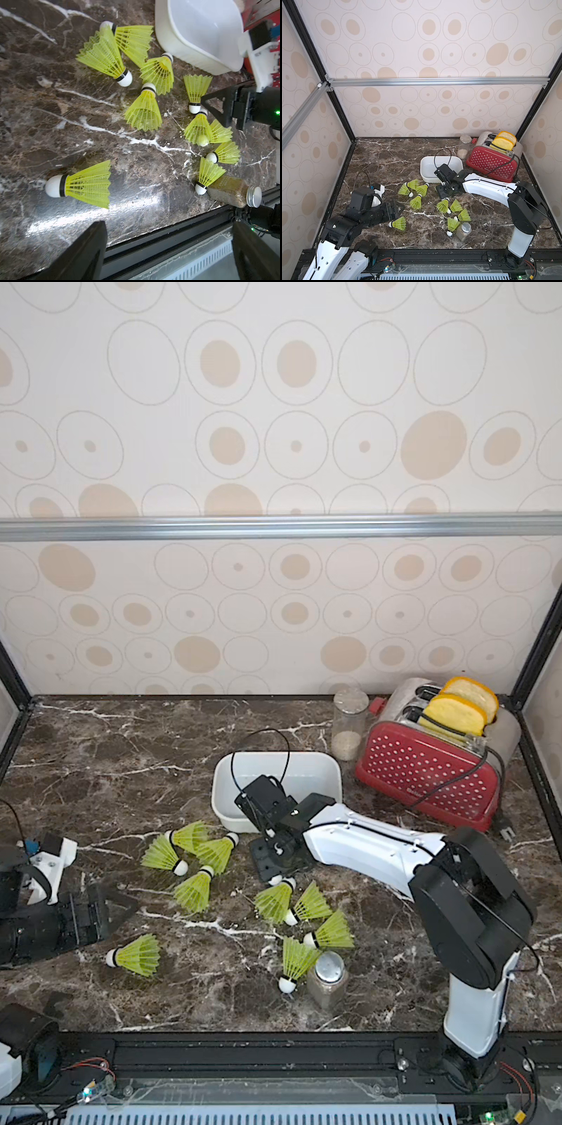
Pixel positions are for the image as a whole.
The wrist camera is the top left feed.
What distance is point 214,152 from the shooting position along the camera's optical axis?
1.209 ft

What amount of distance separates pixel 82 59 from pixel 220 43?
387 millimetres

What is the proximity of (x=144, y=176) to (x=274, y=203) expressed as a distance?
0.645 m

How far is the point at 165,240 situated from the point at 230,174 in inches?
10.31

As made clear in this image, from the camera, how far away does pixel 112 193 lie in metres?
0.274

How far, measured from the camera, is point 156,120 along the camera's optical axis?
0.268m

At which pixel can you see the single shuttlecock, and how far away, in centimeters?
[86,184], 21.7 centimeters

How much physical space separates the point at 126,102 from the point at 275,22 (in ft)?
1.411

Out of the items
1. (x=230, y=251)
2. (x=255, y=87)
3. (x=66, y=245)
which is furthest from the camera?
(x=230, y=251)

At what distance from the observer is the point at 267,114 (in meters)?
0.211

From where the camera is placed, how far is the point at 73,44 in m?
0.253

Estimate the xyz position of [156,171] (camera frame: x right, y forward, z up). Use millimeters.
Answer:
(34, 312, -59)

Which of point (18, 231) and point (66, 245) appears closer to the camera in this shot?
point (18, 231)

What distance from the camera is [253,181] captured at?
0.493m

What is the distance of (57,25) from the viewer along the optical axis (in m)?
0.245

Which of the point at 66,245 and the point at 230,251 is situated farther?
the point at 230,251

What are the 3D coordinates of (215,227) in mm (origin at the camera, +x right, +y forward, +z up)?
(205, 393, -221)

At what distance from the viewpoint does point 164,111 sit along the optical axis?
0.325 m
